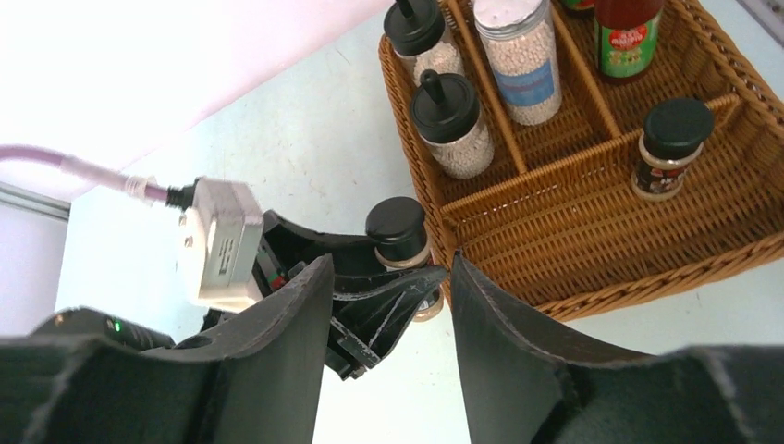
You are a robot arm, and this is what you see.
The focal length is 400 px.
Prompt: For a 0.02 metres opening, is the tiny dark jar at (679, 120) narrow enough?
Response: no

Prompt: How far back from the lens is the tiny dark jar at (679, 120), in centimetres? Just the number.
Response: 27.5

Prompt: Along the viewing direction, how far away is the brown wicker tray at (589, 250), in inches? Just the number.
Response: 14.6

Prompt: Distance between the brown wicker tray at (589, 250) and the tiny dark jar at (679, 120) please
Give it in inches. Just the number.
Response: 5.4

